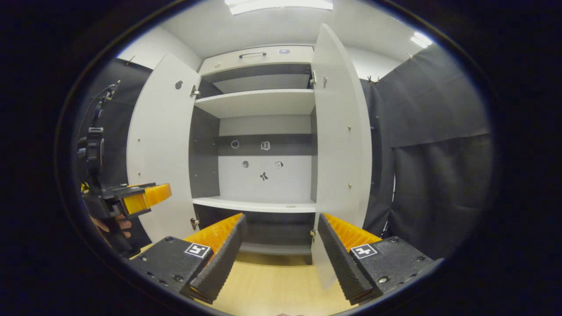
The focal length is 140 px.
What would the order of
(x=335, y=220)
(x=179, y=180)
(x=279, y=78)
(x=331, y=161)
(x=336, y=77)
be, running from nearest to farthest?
(x=335, y=220)
(x=336, y=77)
(x=331, y=161)
(x=179, y=180)
(x=279, y=78)

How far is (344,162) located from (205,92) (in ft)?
2.100

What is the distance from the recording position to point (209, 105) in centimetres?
49.4

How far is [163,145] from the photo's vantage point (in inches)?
13.30

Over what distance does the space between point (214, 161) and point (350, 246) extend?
0.733 metres

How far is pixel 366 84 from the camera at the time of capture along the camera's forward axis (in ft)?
3.026

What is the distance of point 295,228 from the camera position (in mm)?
658

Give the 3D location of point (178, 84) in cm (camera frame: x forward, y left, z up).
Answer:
(34.0, 38.3, 32.3)

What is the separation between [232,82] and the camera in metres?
0.535

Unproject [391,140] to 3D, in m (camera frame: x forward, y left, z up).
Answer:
(0.858, -0.870, 0.190)

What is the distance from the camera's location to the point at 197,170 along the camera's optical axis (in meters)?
0.535

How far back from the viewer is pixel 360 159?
0.533 ft

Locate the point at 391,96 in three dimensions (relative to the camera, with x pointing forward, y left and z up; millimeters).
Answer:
(747, -872, 583)

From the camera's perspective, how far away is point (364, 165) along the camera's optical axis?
157mm

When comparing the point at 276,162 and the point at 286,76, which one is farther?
the point at 276,162

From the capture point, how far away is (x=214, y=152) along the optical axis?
2.223 ft

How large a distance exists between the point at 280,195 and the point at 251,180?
18.1cm

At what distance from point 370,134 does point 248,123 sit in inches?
25.68

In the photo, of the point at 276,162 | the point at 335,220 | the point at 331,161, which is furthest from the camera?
the point at 276,162

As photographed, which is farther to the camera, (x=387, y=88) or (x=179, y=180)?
(x=387, y=88)

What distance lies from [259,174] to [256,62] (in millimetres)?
601

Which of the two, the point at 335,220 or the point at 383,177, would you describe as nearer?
the point at 335,220

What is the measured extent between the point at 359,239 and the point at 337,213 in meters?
0.158
